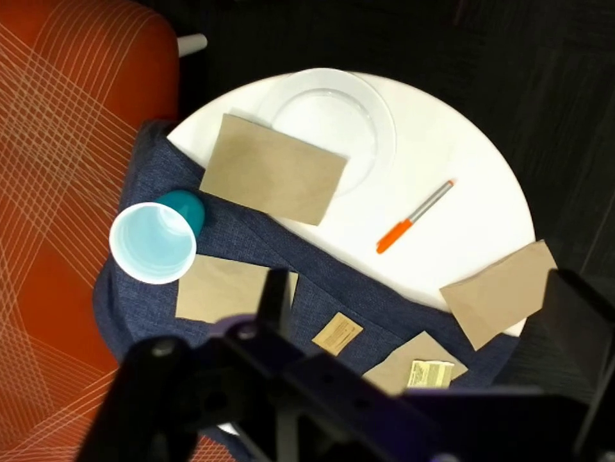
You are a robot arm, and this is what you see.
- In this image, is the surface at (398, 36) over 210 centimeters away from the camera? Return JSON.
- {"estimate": false}
